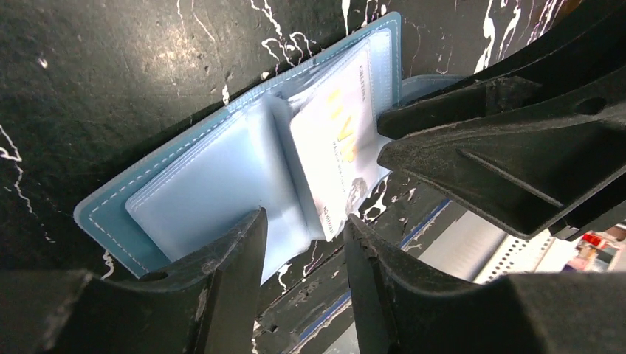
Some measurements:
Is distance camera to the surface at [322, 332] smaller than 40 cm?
Yes.
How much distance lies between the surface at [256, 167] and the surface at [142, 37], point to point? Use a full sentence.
The surface at [142, 37] lies at a distance from the surface at [256, 167] of about 6.2 cm.
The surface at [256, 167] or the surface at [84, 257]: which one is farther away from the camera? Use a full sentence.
Of the surface at [256, 167] and the surface at [84, 257], the more distant from the viewpoint is the surface at [256, 167].
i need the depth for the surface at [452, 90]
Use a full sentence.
The distance from the camera to the surface at [452, 90] is 16.3 cm.
